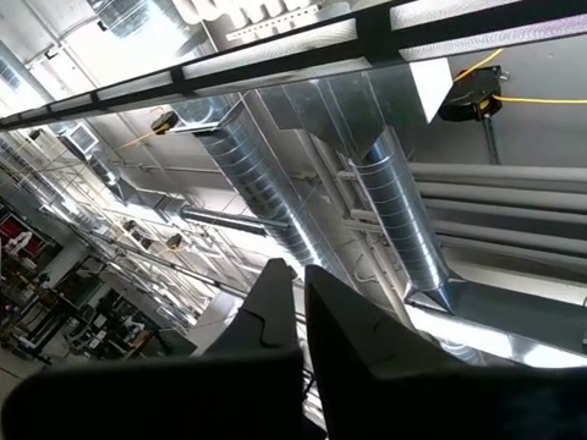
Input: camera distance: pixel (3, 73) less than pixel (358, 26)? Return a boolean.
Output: False
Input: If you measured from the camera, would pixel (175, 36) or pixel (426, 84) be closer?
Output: Pixel (426, 84)
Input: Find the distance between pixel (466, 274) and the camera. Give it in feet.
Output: About 10.9 feet
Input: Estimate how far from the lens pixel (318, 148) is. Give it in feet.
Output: About 10.2 feet
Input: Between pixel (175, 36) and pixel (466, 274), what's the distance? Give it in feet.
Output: About 9.5 feet
